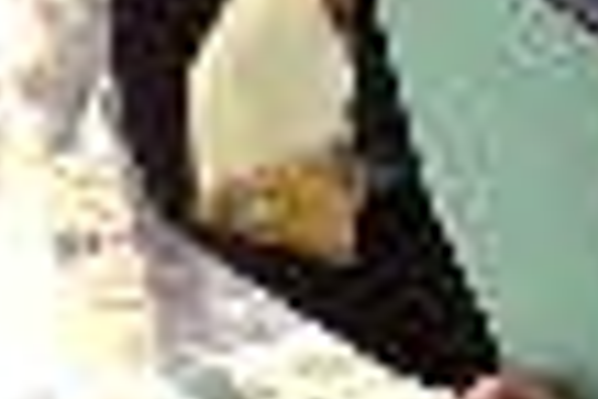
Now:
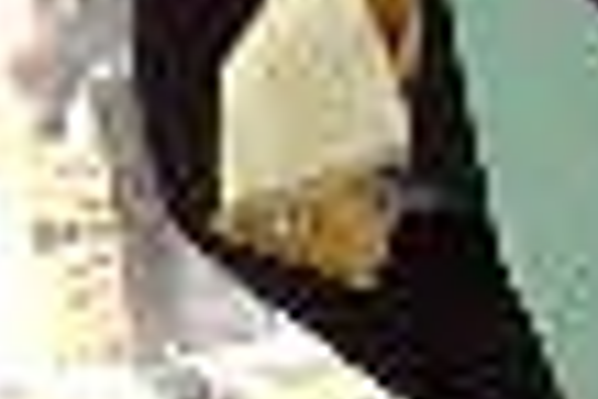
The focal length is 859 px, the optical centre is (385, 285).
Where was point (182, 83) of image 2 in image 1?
[153, 73]
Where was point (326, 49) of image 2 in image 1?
[287, 39]
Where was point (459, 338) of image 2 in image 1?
[435, 304]
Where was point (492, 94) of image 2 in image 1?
[411, 57]
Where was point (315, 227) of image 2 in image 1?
[291, 209]
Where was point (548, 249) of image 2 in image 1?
[475, 201]
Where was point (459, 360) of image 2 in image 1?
[437, 325]
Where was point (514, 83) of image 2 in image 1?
[435, 51]
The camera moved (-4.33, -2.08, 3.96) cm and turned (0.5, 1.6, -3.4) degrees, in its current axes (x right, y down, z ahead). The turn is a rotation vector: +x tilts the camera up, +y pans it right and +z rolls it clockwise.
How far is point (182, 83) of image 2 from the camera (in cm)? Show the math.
Match in image 1: (153, 73)
Lens distortion: too large to triangulate
Estimated depth ≈ 78.0 cm
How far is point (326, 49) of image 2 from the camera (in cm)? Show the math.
Match in image 1: (287, 39)
Lens distortion: too large to triangulate
Estimated depth ≈ 67.0 cm
